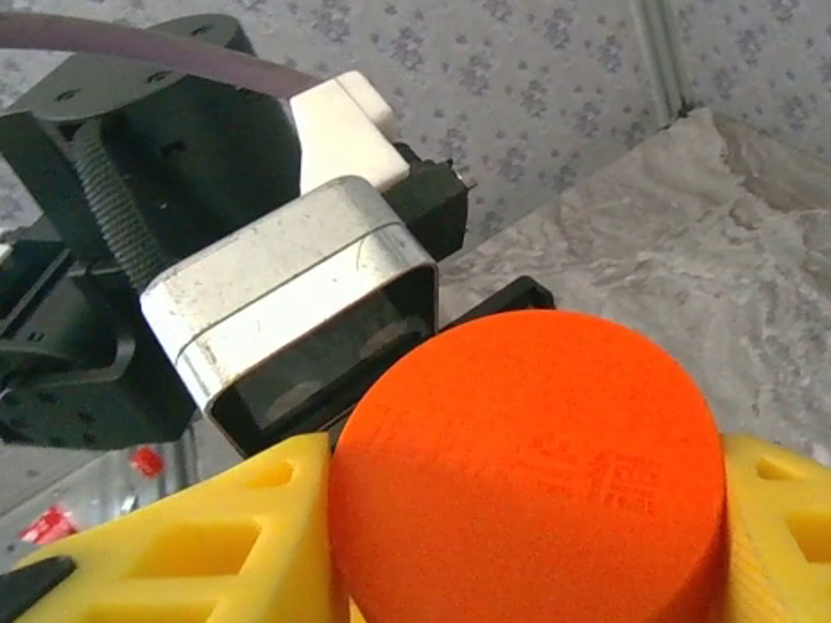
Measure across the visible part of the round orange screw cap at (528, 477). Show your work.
Real span ~ 4.6 cm
Edges: (332, 477), (724, 477)
Span in the image = 724 - 332 = 392 px
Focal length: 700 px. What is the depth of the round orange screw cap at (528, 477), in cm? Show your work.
Distance from the camera = focal length * real span / span in the image = 700 * 4.6 / 392 = 8.2 cm
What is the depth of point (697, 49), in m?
0.854
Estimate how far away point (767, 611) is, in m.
0.065
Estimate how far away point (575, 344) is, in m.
0.095
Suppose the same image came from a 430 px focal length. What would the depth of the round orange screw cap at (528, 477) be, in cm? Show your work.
Distance from the camera = focal length * real span / span in the image = 430 * 4.6 / 392 = 5.0 cm
